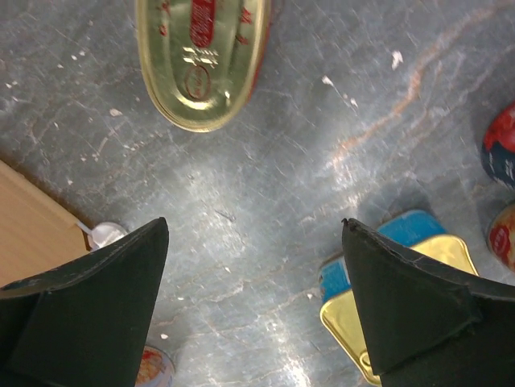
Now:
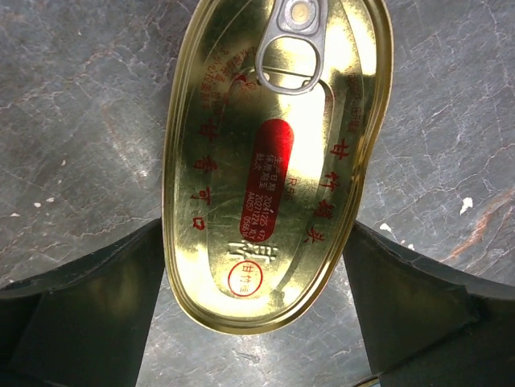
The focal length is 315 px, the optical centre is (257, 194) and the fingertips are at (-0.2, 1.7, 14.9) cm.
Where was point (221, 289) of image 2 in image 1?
[181, 92]
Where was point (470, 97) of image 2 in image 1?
out of view
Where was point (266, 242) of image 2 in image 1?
[209, 47]
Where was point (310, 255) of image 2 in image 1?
[241, 59]
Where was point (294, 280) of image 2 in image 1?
[232, 83]
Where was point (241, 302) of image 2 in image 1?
[197, 105]
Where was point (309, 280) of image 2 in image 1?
[243, 82]
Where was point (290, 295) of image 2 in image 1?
[231, 97]
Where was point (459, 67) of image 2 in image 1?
out of view
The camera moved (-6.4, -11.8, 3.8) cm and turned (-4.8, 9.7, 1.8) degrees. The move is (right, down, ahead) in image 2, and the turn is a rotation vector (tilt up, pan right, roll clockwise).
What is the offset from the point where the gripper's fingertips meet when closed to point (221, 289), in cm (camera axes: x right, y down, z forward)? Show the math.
Match in image 1: (181, 92)
Lens distortion: small
Without the rotation = (181, 92) rotated by (4.8, -9.7, -1.8) degrees = (114, 58)
Shift in y = 58 - 289 = -231 px
Pixels from centre = 58 - 194 = -136 px
Depth = (focal length × move down - pixels from centre × move ahead) / shift = (315 × (-11.8) - (-136) × 3.8) / (-231) = (-3717 - (-516.8)) / (-231) = -3200.2 / (-231) = 13.9 cm
Right of the camera = (x - centre x) × depth / focal length = (221 - 257) × 13.9 / 315 = -1.6 cm
Down from the camera = (y - centre y) × depth / focal length = (289 - 194) × 13.9 / 315 = 4.2 cm
From the fingertips = (right, down, depth) - fingertips = (-1.6, 4.2, 13.9) - (-0.2, 1.7, 14.9) = (-1.4, 2.5, -1.0) cm
Between the fingers? maybe
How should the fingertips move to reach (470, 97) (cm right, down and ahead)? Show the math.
Match in image 1: out of view, so can't triangulate
Estimated depth ≈ 15.0 cm
Right of the camera ≈ 10.3 cm
Down from the camera ≈ -4.6 cm
From the fingertips = (right, down, depth) - fingertips = (10.3, -4.6, 15.0) - (-0.2, 1.7, 14.9) = (10.5, -6.3, 0.1) cm
Between the fingers? no
